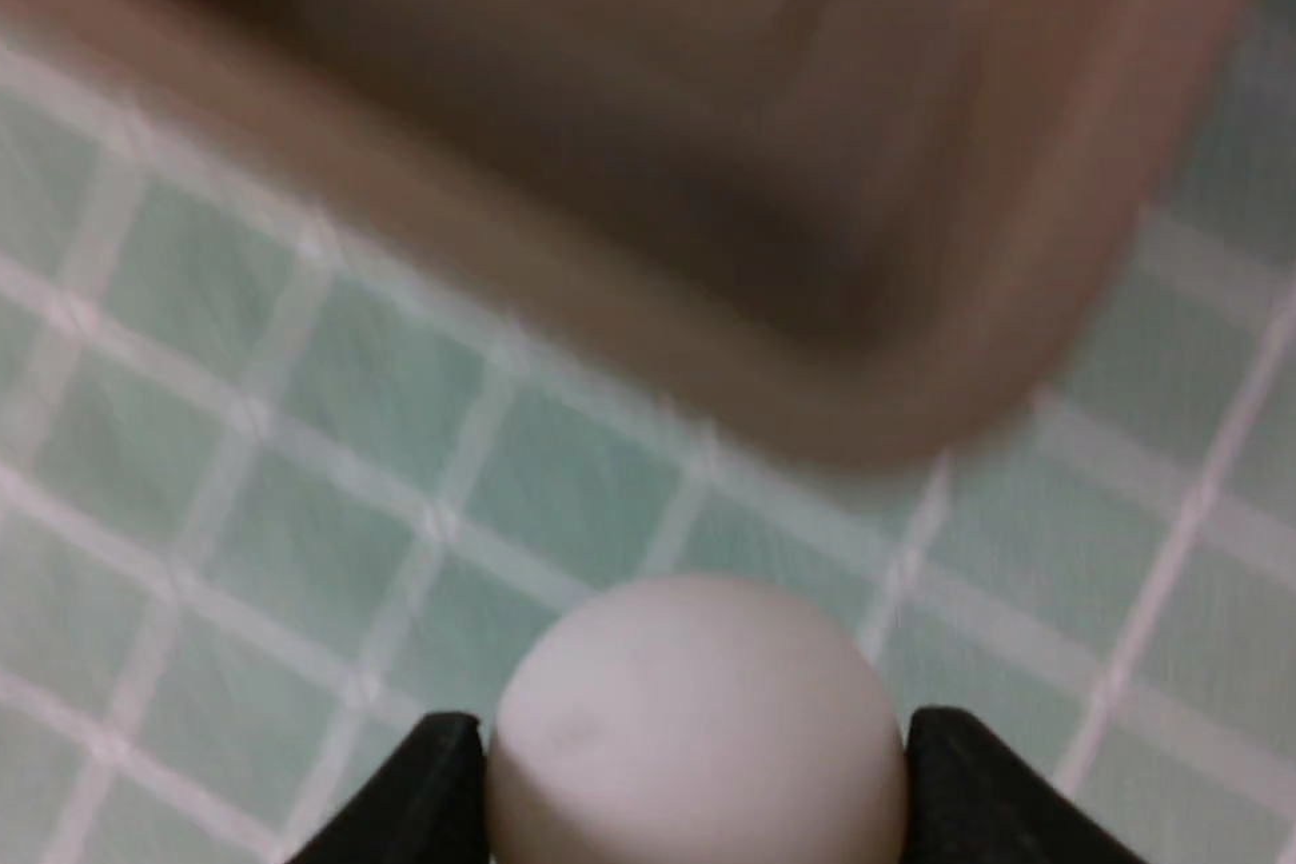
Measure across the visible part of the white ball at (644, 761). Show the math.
True span ≈ 3.7 cm
Edges: (489, 761), (902, 761)
Span in the image = 902 − 489 = 413 px
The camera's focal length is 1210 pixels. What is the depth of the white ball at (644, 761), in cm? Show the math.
Depth = focal length × true span / span in the image = 1210 × 3.7 / 413 = 10.8 cm
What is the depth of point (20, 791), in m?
0.292
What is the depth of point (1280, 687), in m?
0.259
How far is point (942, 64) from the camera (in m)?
0.253
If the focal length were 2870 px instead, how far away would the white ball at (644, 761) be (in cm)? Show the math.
Depth = focal length × true span / span in the image = 2870 × 3.7 / 413 = 25.7 cm
